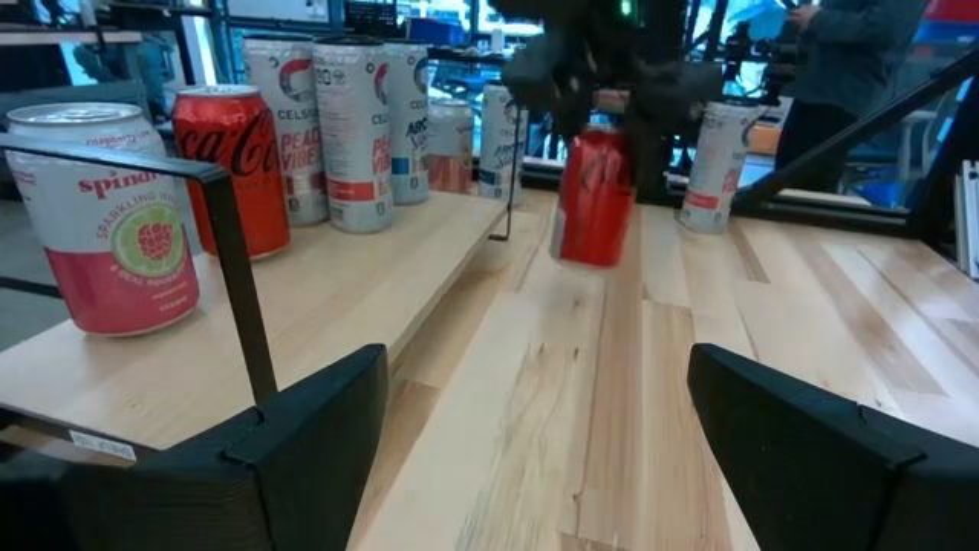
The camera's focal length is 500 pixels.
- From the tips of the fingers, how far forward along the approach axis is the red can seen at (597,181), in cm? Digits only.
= 28.8
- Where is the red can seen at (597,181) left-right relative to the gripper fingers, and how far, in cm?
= 6.8 right
